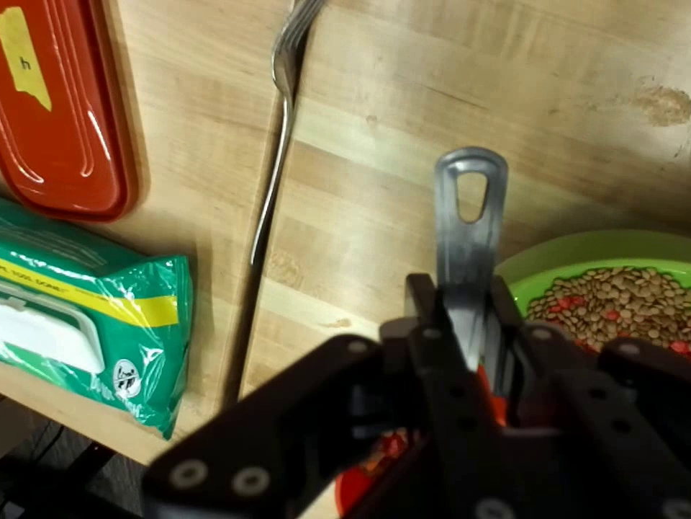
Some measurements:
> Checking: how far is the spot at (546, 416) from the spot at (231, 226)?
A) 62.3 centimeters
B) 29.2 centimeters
B
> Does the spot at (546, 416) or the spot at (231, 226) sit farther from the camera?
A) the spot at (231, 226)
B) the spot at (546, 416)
A
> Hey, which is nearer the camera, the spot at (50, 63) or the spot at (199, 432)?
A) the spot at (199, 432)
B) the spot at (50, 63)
A
